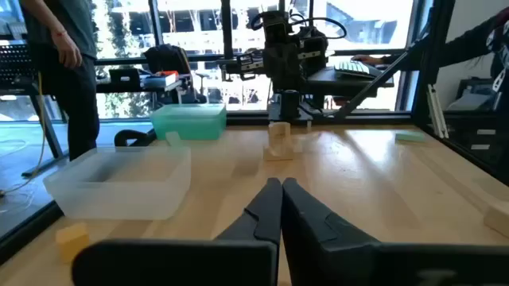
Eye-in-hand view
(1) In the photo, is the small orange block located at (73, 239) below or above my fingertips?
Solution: below
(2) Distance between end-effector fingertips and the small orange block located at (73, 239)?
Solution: ~31.9 cm
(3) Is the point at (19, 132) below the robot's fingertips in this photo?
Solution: no
